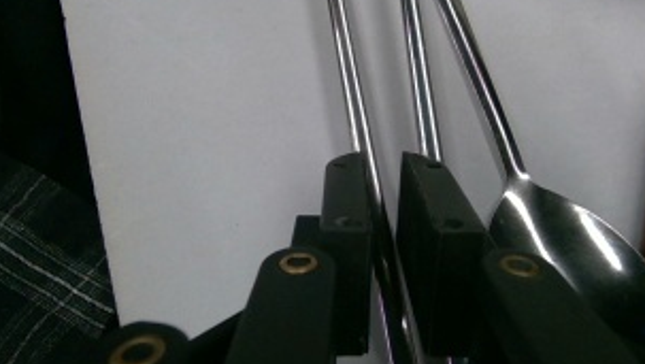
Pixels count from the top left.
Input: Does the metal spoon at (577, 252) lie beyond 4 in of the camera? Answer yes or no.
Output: no
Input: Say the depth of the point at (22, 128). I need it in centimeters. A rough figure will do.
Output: roughly 23 cm
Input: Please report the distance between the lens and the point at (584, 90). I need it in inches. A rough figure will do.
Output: roughly 5 in
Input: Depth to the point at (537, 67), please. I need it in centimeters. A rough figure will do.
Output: roughly 13 cm
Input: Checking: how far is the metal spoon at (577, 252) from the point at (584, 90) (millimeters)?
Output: roughly 61 mm
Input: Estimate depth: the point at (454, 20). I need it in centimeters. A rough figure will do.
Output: roughly 13 cm
